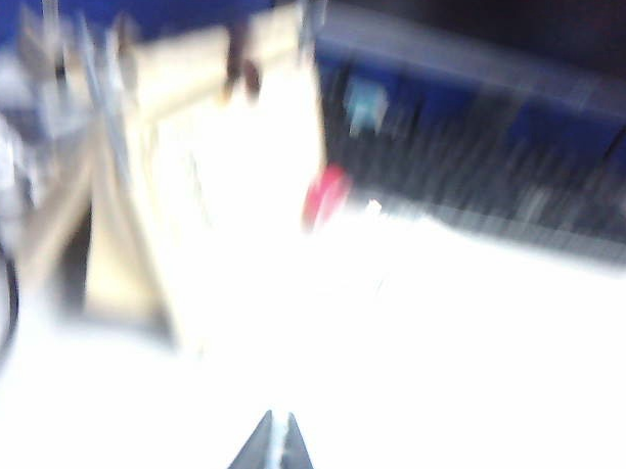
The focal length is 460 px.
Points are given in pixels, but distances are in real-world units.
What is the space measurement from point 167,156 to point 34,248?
0.086 metres

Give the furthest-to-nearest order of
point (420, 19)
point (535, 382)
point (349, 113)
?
1. point (349, 113)
2. point (420, 19)
3. point (535, 382)

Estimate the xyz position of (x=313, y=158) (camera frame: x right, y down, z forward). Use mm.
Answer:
(0, -60, 364)

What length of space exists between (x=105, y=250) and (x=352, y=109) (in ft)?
1.175

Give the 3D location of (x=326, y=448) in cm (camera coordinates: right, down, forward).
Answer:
(0.7, 11.4, 24.9)

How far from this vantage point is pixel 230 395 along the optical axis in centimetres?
26.0

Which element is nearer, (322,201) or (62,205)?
(62,205)

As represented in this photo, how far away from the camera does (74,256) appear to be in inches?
12.15

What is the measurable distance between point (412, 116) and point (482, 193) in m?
0.149

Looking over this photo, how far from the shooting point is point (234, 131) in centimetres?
26.1

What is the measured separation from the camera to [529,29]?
0.401 metres

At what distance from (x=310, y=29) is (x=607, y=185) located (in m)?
0.398

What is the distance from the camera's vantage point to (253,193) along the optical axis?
289mm

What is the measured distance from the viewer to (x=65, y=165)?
8.78 inches

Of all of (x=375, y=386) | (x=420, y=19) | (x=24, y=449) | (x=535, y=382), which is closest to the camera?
(x=24, y=449)

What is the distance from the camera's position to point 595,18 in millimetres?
401

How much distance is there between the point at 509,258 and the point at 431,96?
24.0 cm

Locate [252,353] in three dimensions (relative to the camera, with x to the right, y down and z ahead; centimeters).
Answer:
(-3.7, 7.3, 28.7)

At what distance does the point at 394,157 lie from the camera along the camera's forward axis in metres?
0.454

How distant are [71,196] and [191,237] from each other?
5.7 cm

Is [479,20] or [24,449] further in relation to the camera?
[479,20]

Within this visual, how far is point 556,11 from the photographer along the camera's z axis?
0.393 meters

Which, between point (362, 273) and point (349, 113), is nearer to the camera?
point (362, 273)
